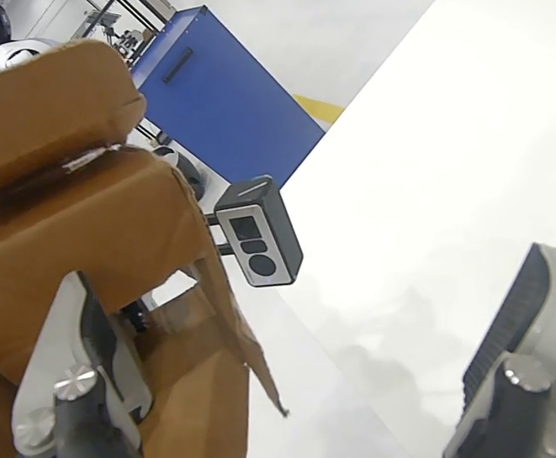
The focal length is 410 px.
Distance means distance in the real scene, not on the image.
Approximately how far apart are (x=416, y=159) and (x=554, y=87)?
6.52 inches

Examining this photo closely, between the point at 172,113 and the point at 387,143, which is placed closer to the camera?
the point at 387,143

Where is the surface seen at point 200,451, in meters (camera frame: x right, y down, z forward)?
(-0.025, 0.076, 0.134)

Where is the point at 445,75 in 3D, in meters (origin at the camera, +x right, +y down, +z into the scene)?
(0.248, -0.223, 0.585)

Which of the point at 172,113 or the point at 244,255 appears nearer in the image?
the point at 244,255

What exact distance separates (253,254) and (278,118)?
139.2cm

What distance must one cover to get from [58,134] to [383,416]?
1.212 ft

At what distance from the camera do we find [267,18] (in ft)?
12.619

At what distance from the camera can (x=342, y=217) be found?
565 millimetres

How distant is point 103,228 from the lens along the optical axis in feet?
0.400

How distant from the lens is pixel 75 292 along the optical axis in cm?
10.9

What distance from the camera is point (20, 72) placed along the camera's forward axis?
0.329 feet

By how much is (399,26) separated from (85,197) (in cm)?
245.6

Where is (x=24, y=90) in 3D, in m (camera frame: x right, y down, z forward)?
(-0.063, -0.035, 0.101)

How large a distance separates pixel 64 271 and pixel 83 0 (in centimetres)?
693.8

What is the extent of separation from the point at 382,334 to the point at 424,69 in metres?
0.430

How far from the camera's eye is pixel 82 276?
118 millimetres

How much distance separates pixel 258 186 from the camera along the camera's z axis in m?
0.245

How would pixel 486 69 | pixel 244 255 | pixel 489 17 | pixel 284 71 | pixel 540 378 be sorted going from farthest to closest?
pixel 284 71 > pixel 489 17 > pixel 486 69 > pixel 244 255 > pixel 540 378

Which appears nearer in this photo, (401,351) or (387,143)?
(401,351)

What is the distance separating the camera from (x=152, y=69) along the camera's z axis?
130.8 cm

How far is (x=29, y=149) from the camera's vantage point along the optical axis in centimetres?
10.5

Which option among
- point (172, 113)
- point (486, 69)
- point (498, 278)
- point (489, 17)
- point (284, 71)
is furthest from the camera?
point (284, 71)
